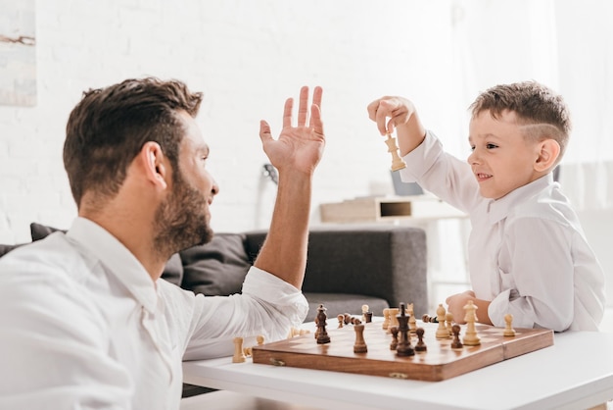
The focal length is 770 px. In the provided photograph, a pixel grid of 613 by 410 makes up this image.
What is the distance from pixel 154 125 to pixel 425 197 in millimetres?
3861

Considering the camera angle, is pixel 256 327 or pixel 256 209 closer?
pixel 256 327

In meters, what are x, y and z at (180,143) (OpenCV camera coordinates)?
(-0.21, -0.10, 1.25)

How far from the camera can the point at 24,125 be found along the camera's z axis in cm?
365

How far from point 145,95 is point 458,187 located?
1090 millimetres

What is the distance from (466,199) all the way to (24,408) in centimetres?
141

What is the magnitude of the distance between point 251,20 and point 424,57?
1668 millimetres

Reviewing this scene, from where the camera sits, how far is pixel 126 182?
1.18 m

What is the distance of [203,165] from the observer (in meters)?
1.30

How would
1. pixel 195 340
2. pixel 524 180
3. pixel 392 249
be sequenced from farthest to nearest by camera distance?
pixel 392 249, pixel 524 180, pixel 195 340

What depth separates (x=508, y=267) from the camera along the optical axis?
1738 mm

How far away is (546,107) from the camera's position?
1855 millimetres

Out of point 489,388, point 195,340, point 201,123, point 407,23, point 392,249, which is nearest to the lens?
point 489,388

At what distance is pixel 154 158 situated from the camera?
1.20 metres

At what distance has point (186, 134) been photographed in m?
1.27

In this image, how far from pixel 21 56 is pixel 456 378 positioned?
3.09 metres

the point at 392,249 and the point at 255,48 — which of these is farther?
the point at 255,48

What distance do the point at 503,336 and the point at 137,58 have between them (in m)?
3.14

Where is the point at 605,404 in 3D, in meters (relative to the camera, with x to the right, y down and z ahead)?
(0.50, 0.34, 1.29)

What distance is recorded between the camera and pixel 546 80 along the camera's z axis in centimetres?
523

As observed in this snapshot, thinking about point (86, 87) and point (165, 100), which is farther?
point (86, 87)

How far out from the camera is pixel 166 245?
1.23m

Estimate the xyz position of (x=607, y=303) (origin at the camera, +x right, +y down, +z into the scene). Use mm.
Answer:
(2001, 654, 5098)
